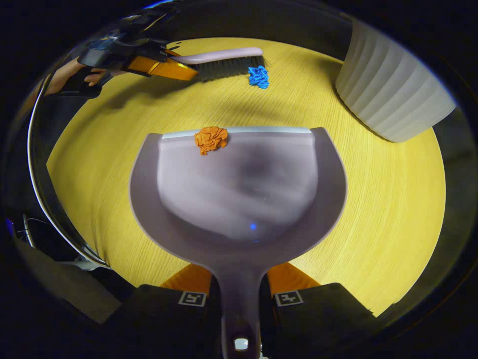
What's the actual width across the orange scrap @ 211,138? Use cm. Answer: 4.0 centimeters, roughly.
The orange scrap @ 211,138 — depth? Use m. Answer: Around 0.176 meters.
